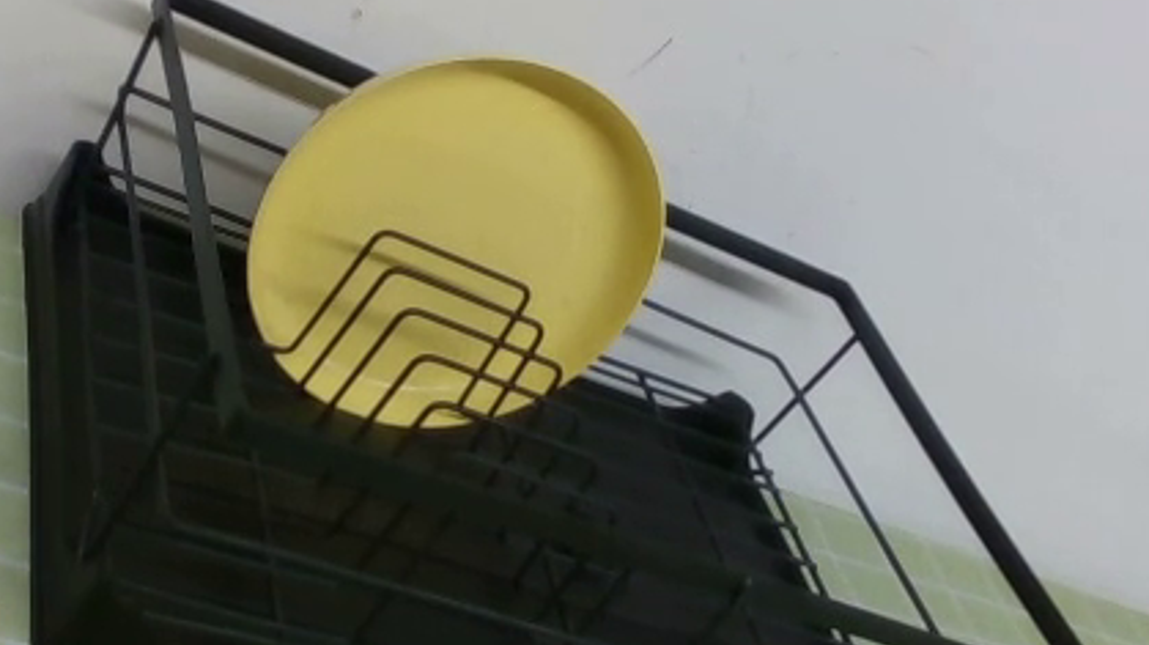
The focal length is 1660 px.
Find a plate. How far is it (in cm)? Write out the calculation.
Pixel: (456, 237)
Edge pixels: (250, 242), (659, 242)
Span in the image = 659 - 250 = 409 px
True span ~ 18.6 cm
Depth = focal length * true span / span in the image = 1660 * 18.6 / 409 = 75.5 cm
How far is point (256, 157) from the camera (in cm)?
79.5
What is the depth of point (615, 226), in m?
0.76
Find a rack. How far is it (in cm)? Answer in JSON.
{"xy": [552, 585], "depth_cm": 75.7}
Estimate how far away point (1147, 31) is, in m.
0.84
